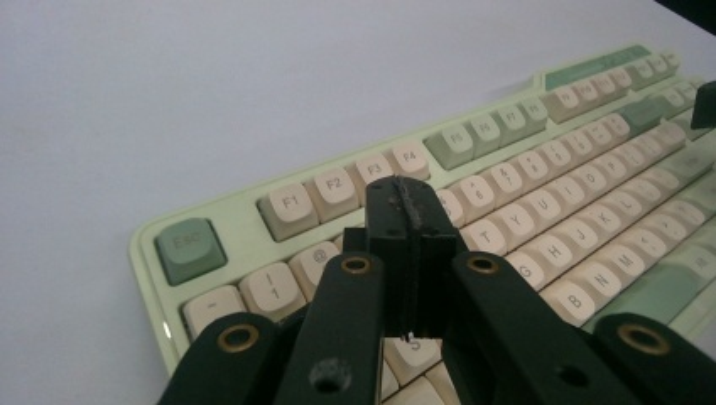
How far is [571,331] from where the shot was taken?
0.06 meters

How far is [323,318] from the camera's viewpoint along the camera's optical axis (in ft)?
0.20

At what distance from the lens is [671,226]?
6.79 inches

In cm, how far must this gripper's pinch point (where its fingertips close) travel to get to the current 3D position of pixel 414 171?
5.1

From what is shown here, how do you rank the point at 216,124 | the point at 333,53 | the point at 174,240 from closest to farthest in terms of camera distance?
the point at 174,240, the point at 216,124, the point at 333,53

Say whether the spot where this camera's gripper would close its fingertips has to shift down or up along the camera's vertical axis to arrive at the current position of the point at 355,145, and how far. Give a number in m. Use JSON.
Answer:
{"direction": "up", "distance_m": 0.035}

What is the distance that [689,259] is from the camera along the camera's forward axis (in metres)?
0.16

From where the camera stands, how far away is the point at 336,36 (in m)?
0.27

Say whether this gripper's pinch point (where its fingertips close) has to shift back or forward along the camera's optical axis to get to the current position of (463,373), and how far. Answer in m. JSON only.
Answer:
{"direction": "back", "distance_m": 0.040}

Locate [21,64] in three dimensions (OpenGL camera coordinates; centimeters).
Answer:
(-19.1, 7.8, -20.7)

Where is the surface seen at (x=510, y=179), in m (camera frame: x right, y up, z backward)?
(0.070, 0.011, -0.167)

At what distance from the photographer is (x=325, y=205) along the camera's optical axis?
0.14 metres

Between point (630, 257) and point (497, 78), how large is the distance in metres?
0.17

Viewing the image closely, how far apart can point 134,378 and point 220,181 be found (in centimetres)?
9.2

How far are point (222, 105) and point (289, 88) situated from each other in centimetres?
4.3

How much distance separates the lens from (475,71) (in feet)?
0.91

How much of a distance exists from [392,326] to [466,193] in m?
0.09

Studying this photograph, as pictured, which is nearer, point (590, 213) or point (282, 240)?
point (282, 240)

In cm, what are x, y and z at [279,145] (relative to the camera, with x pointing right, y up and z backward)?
(-4.4, 3.2, -20.3)

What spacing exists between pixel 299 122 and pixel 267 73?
49 millimetres

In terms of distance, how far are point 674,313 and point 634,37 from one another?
32.5 centimetres

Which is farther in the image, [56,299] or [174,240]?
[56,299]

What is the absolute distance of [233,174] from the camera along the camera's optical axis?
0.615 feet

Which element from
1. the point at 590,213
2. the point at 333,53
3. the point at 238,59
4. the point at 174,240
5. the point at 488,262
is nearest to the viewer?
the point at 488,262

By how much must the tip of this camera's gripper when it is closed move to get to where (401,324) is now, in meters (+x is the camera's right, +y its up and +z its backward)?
(0.000, -0.026, 0.028)

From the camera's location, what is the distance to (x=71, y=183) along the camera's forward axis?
0.17m

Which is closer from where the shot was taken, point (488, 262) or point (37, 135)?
point (488, 262)
